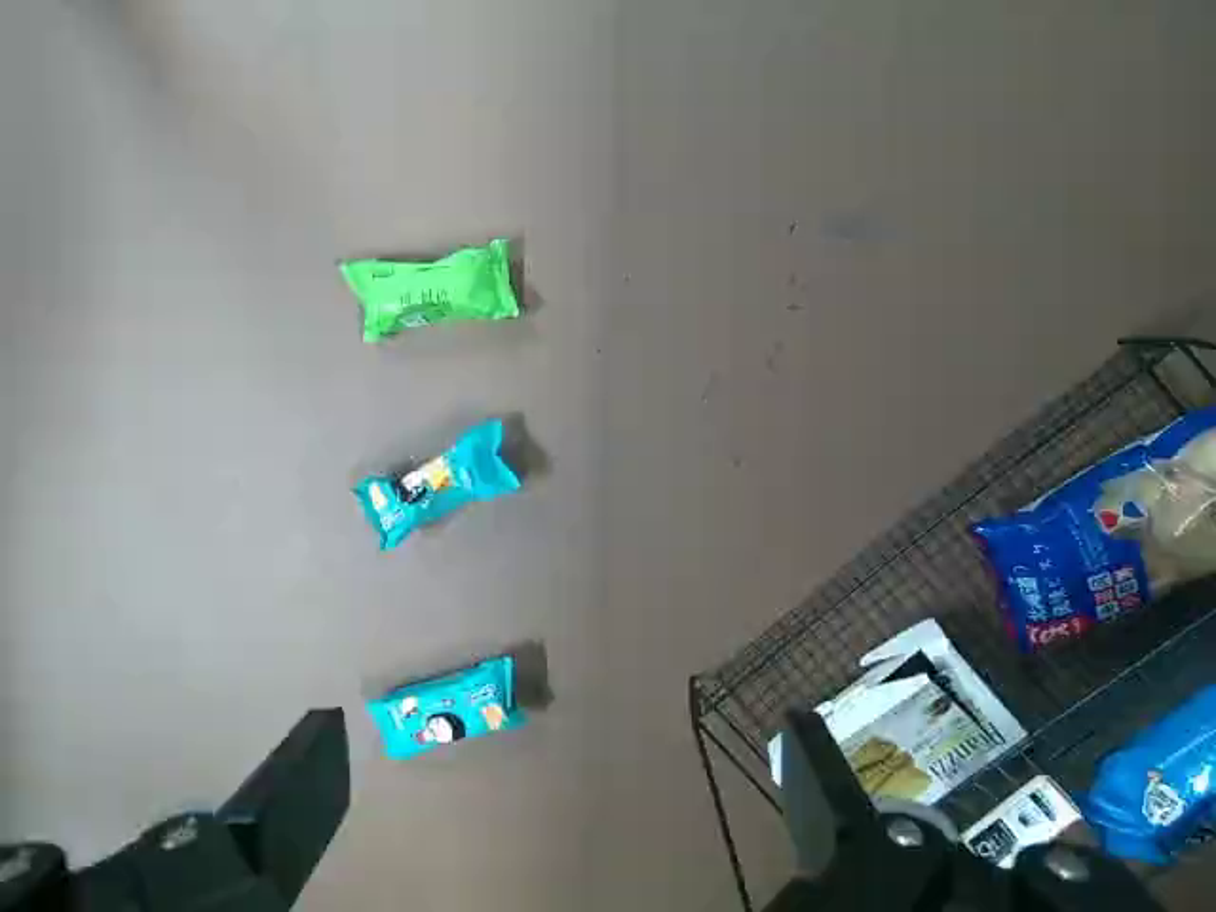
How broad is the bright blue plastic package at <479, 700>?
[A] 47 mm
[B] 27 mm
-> A
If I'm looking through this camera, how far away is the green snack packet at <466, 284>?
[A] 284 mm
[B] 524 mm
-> B
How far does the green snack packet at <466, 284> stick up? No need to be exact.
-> 31 mm
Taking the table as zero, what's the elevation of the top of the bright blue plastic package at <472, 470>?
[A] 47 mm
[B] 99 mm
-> A
